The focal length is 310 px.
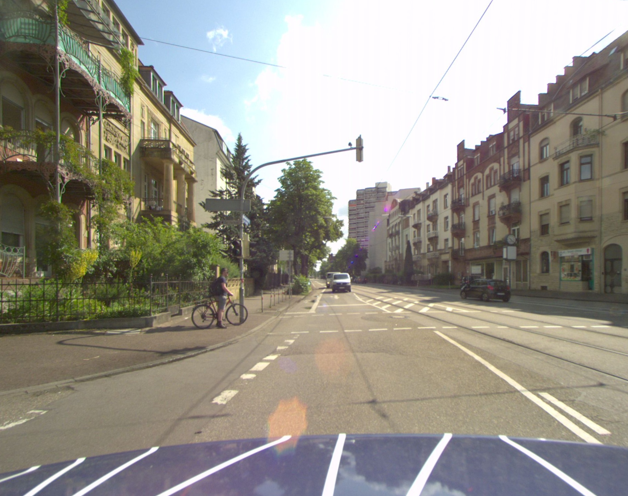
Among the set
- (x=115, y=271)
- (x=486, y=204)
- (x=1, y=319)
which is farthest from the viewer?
(x=486, y=204)

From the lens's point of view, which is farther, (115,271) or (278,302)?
(278,302)

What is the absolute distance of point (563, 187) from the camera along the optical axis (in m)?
23.9

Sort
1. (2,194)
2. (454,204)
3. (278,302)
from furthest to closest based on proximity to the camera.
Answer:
(454,204) → (278,302) → (2,194)

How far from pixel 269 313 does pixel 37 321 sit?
24.5ft

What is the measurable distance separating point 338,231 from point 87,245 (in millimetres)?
38765

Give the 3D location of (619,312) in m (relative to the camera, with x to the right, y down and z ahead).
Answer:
(13.85, 2.87, 12.62)

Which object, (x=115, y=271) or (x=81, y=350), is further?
(x=115, y=271)

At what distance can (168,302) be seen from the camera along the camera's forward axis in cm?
1231

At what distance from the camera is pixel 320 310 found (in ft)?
51.4

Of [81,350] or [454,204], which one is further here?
[454,204]

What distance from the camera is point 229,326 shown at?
393 inches

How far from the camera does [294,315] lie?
1390 cm

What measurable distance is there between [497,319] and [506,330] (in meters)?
2.22

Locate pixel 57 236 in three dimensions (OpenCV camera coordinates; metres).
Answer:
(-8.49, -0.31, 11.50)

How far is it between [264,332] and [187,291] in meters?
5.75

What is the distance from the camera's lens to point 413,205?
62.7 metres

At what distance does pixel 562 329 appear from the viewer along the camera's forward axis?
8264 millimetres

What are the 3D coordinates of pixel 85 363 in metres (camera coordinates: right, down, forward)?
(-4.40, 2.28, 6.36)

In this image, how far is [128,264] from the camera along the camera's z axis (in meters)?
15.4

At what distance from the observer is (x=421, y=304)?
16081 mm

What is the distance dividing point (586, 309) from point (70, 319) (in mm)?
20577

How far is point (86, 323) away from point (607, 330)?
14.5 metres
